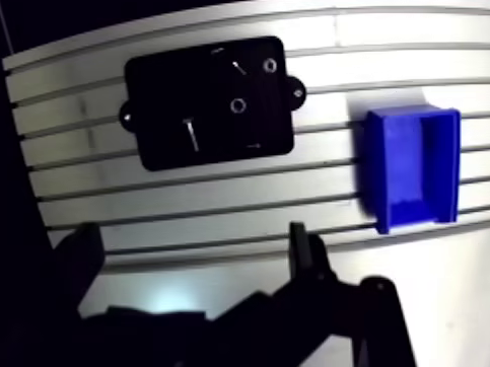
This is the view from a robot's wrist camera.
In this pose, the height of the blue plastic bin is 72 mm.
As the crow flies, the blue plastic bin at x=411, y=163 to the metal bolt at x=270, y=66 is 234 mm.
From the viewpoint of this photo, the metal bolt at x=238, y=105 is 480 mm away.
